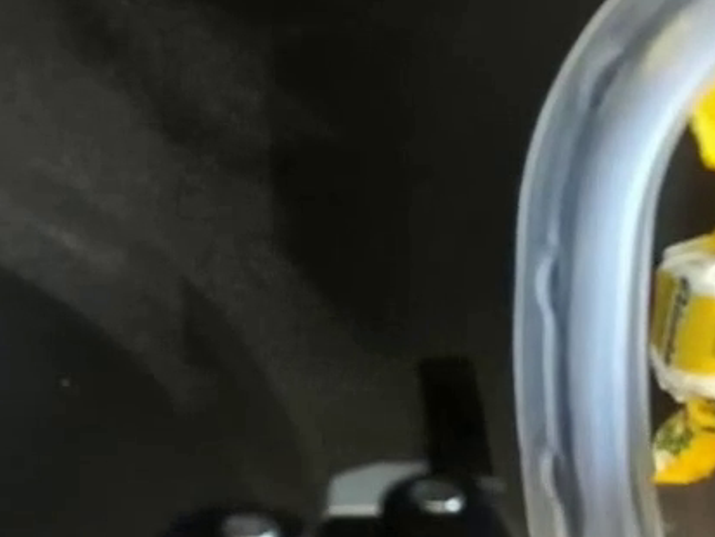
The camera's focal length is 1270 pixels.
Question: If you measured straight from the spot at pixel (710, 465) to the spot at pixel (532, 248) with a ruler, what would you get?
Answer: Measured point to point, the spot at pixel (710, 465) and the spot at pixel (532, 248) are 3.0 inches apart.

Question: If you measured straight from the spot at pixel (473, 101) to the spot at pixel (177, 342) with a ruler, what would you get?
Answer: Measured point to point, the spot at pixel (473, 101) and the spot at pixel (177, 342) are 2.3 inches apart.

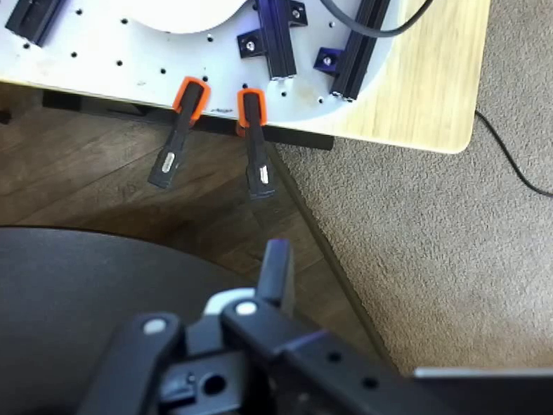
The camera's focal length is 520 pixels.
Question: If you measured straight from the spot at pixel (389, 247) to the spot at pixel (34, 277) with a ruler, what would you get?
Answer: Measured point to point, the spot at pixel (389, 247) and the spot at pixel (34, 277) are 36.7 inches apart.

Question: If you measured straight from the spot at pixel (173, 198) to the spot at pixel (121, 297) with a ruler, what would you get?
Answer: Measured point to point, the spot at pixel (173, 198) and the spot at pixel (121, 297) are 28.5 inches apart.

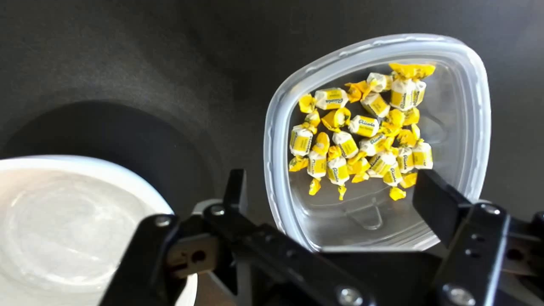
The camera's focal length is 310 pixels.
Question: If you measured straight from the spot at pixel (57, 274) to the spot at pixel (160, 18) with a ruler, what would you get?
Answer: Measured point to point, the spot at pixel (57, 274) and the spot at pixel (160, 18) are 8.3 inches apart.

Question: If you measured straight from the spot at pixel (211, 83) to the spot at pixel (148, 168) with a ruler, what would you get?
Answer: Measured point to point, the spot at pixel (211, 83) and the spot at pixel (148, 168) are 3.3 inches apart.

